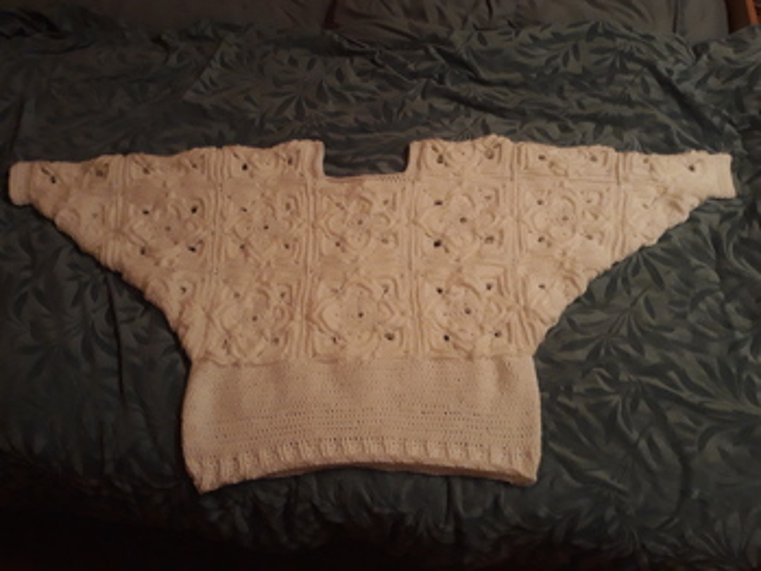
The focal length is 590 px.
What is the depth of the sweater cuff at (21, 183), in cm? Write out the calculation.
Opposite edges: (21, 161), (18, 205)
True size ≈ 8.3 cm
Size in pixels = √((21 − 18)² + (205 − 161)²) = 44 px
Depth = focal length × true size / size in pixels = 590 × 8.3 / 44 = 111.3 cm
